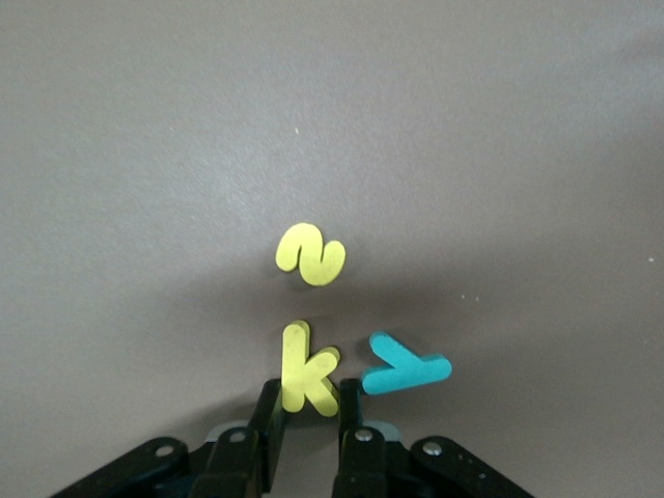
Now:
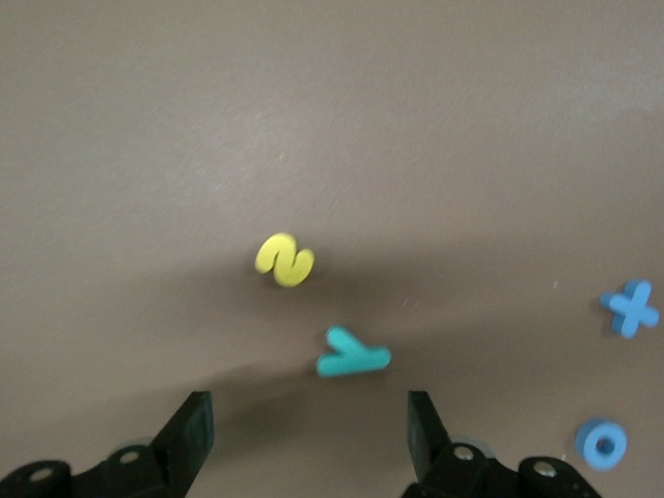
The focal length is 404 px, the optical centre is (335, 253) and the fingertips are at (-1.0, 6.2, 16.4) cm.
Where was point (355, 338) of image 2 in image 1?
[404, 347]
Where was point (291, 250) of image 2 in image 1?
[316, 242]
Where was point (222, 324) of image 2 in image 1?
[243, 338]
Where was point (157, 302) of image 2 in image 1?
[163, 318]
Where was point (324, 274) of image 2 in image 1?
[360, 268]
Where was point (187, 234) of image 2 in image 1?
[192, 234]
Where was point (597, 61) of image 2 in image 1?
out of view
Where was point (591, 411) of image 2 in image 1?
out of view
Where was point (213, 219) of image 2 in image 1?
[220, 213]
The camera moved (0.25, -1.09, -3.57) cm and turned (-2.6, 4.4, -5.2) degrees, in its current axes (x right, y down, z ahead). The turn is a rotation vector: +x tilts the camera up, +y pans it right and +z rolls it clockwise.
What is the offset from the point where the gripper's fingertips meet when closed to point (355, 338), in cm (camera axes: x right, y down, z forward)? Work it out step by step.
Match in image 1: (404, 347)
Lens distortion: small
Corrected for the turn = (404, 347) rotated by (2.6, -4.4, 5.2) degrees = (364, 331)
Disparity in x = 364 − 355 = 9 px, too small to triangulate
Depth ≈ 19.9 cm
Right of the camera = (x − centre x) × depth / focal length = (355 − 335) × 19.9 / 404 = 1.0 cm
Down from the camera = (y − centre y) × depth / focal length = (338 − 253) × 19.9 / 404 = 4.2 cm
Offset = (right, down, depth) − fingertips = (1.0, 4.2, 19.9) − (-1.0, 6.2, 16.4) = (2.0, -2.0, 3.5) cm
Between the fingers? no
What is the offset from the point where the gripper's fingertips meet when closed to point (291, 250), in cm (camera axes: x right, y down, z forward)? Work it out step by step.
Match in image 1: (316, 242)
Lens distortion: small
Corrected for the turn = (316, 242) rotated by (2.6, -4.4, 5.2) degrees = (287, 220)
Disparity in y = 220 − 250 = -30 px
Pixels from centre = 220 − 253 = -33 px
Depth = (focal length × move down − pixels from centre × move ahead) / disparity = (404 × (-1.09) − (-33) × (-3.57)) / (-30) = (-440.36 − 117.81) / (-30) = -558.17 / (-30) = 18.6 cm
Right of the camera = (x − centre x) × depth / focal length = (291 − 335) × 18.6 / 404 = -2.0 cm
Down from the camera = (y − centre y) × depth / focal length = (250 − 253) × 18.6 / 404 = -0.1 cm
Offset = (right, down, depth) − fingertips = (-2.0, -0.1, 18.6) − (-1.0, 6.2, 16.4) = (-1.0, -6.3, 2.2) cm
Between the fingers? no
